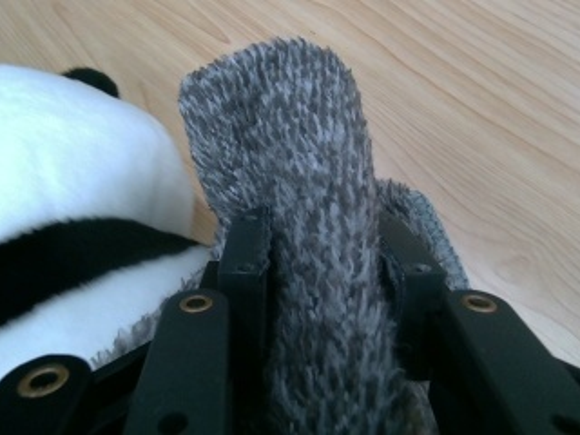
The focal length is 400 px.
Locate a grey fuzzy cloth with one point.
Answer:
(307, 236)

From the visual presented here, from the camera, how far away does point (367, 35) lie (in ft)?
0.746

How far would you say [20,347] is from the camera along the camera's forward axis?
10.8 cm

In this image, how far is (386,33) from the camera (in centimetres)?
22.5

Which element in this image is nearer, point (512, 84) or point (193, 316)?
point (193, 316)

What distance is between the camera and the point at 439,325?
0.238 ft

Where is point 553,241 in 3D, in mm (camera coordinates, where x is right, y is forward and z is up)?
(117, 176, -11)

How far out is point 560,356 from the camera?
163mm

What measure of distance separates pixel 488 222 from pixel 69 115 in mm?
182

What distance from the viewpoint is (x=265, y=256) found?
0.081m

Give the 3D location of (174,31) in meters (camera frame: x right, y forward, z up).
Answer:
(-0.076, 0.257, 0.123)

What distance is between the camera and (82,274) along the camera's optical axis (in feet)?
0.401

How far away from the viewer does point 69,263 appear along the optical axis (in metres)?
0.123

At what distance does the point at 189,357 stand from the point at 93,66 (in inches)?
10.52

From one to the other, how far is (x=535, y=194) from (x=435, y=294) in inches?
5.51

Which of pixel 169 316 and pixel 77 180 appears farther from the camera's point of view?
pixel 77 180

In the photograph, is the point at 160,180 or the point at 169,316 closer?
the point at 169,316
